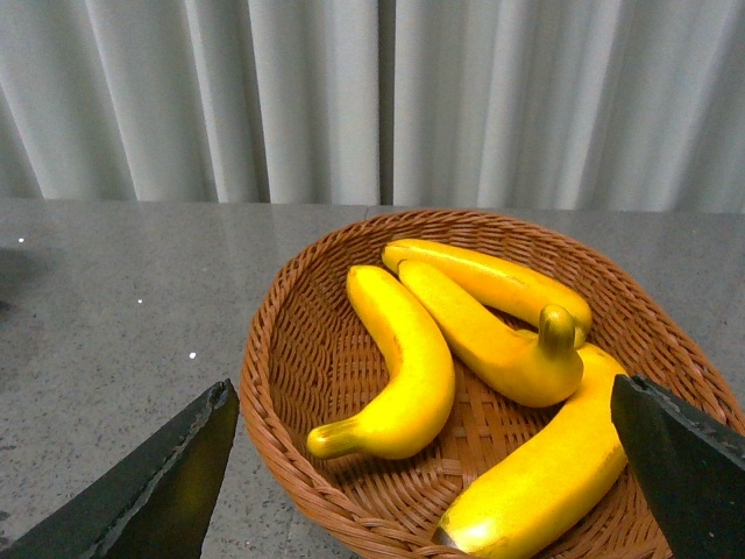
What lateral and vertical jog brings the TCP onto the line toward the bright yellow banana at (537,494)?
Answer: Right 65 mm, then down 115 mm.
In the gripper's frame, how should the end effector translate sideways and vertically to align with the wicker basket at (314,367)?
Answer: Left 48 mm, then down 138 mm.
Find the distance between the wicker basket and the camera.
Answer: 318 mm.
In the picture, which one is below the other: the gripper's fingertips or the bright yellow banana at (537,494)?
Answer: The bright yellow banana at (537,494).
